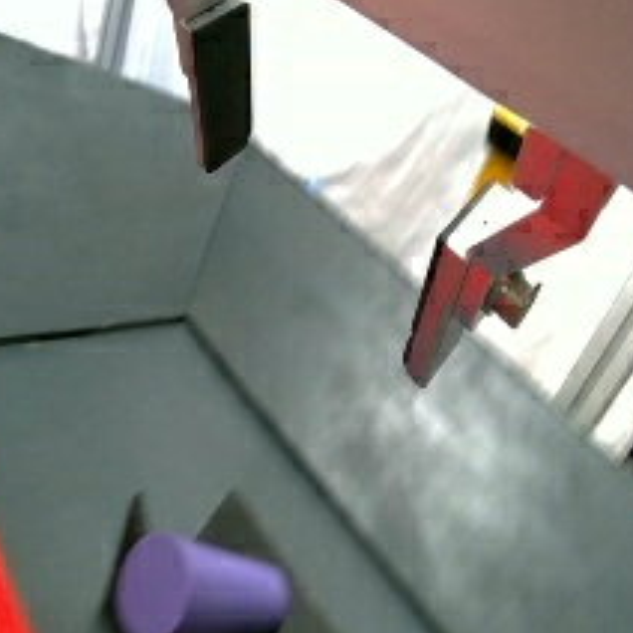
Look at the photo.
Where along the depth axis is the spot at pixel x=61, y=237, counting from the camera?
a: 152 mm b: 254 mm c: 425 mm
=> c
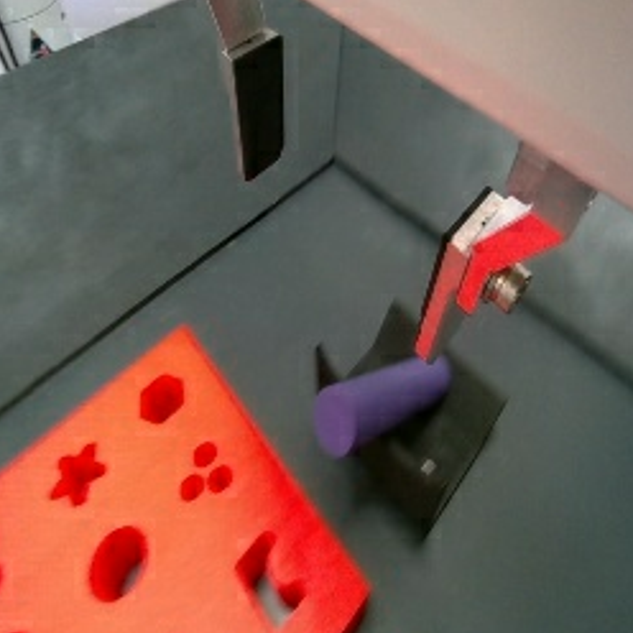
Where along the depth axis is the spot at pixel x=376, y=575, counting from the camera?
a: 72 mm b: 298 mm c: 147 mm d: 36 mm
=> b
